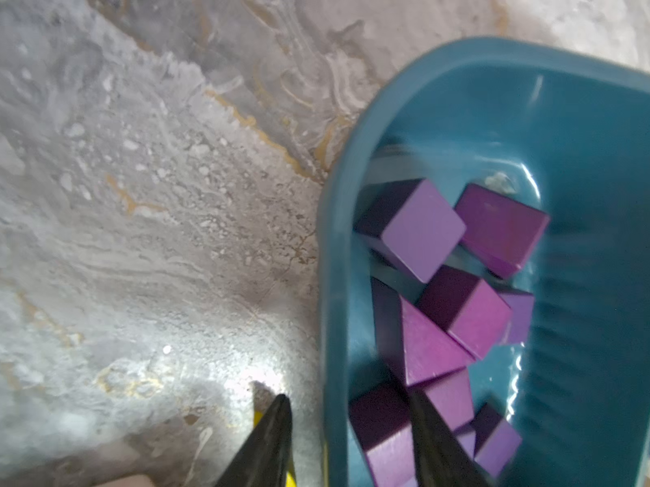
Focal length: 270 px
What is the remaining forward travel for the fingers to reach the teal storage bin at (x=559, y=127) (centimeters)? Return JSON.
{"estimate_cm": 6}
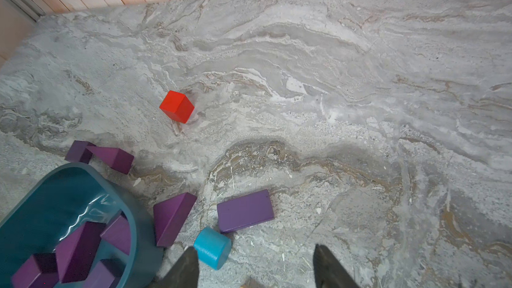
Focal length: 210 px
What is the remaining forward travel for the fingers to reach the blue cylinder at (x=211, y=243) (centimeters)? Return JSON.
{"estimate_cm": 8}
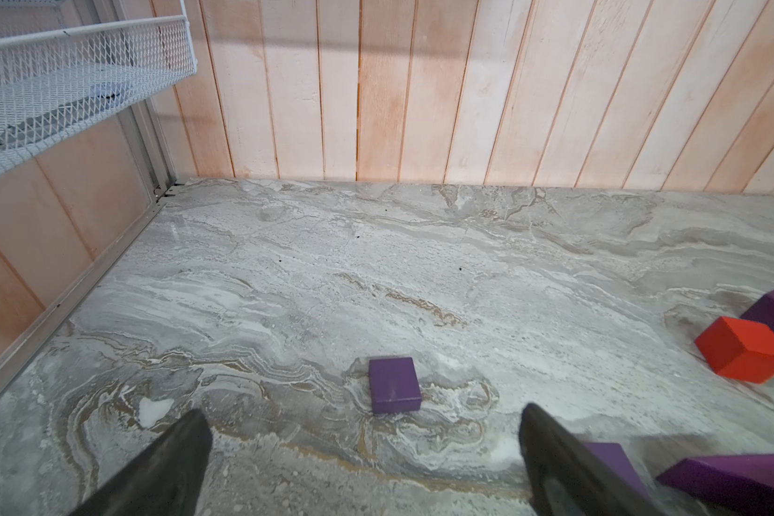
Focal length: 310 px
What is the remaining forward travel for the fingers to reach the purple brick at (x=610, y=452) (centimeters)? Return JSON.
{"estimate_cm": 4}
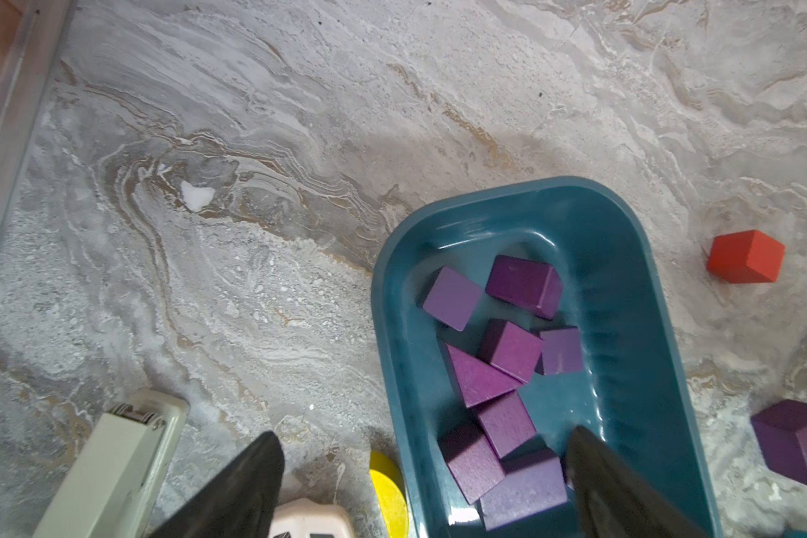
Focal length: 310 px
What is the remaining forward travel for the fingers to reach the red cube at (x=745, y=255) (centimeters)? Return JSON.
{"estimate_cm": 15}
